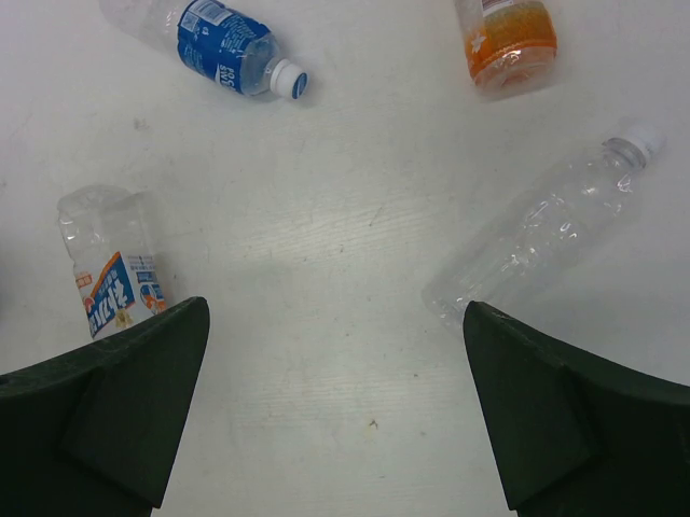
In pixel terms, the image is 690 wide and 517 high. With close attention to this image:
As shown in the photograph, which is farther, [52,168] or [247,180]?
[52,168]

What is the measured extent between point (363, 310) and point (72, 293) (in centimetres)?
33.1

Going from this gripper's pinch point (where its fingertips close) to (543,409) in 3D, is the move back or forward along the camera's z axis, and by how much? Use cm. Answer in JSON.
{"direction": "back", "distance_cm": 5.8}

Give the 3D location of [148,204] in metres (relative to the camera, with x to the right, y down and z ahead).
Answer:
(-0.206, -0.056, 0.447)

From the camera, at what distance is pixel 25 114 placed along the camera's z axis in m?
0.485

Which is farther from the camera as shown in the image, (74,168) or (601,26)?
(74,168)

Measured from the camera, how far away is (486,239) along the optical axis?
36.9 centimetres

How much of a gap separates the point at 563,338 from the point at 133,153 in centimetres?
45.8

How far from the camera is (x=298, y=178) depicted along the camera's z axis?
409mm

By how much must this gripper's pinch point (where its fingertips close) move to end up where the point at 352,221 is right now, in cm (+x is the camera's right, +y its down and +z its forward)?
(1.2, -5.2, 24.7)

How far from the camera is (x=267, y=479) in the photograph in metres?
0.417

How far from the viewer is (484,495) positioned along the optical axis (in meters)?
0.370

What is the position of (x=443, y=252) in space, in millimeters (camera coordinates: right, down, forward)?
(90, -4, 377)

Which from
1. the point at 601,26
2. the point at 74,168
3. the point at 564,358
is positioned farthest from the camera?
the point at 74,168

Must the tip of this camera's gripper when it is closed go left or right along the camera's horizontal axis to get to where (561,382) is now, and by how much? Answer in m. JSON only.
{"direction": "right", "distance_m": 0.046}

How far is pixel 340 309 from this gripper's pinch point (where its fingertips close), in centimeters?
25.2

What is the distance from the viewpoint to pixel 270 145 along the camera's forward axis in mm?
416

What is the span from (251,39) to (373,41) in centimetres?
11.1

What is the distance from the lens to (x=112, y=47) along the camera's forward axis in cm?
45.7

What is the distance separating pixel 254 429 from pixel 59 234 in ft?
1.015

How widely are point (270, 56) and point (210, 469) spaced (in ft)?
1.338

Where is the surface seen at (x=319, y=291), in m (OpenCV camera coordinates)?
(-0.022, 0.033, 0.404)

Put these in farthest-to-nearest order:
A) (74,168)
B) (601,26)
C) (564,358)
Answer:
(74,168), (601,26), (564,358)

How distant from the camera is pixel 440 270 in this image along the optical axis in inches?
14.89

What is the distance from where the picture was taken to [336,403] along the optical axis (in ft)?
1.314

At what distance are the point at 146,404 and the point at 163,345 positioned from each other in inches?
0.63

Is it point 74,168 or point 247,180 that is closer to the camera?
point 247,180
